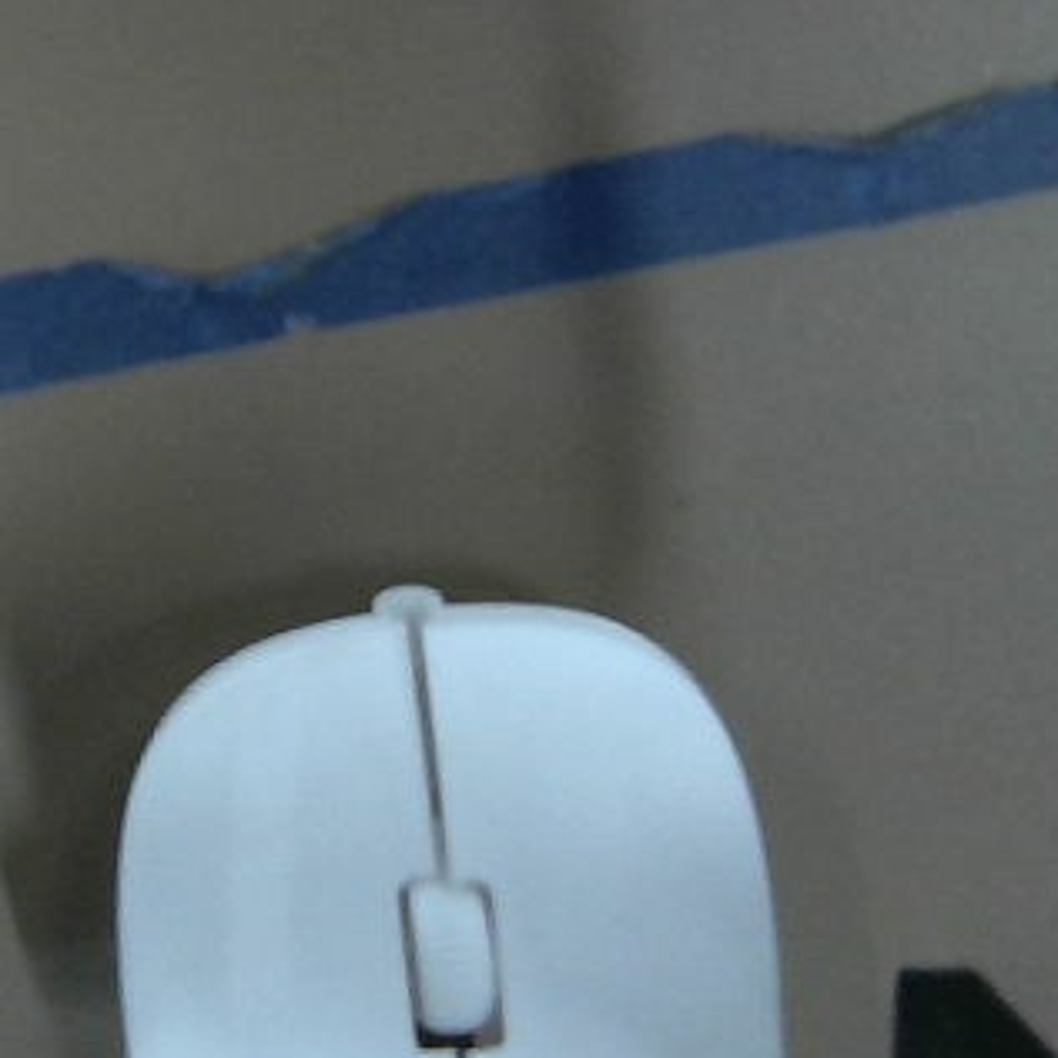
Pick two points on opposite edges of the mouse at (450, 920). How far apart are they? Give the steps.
Physical size ≈ 5.6 cm
Endpoints: (118, 920), (771, 920)
Size in pixels = 771 - 118 = 653 px
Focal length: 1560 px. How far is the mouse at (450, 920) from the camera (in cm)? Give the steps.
Distance from the camera = focal length * physical size / size in pixels = 1560 * 5.6 / 653 = 13.4 cm
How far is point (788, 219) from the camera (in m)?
0.132
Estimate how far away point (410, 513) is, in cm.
14.0
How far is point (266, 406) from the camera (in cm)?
13.6
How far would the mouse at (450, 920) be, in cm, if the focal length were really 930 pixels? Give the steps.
Distance from the camera = focal length * physical size / size in pixels = 930 * 5.6 / 653 = 8.0 cm
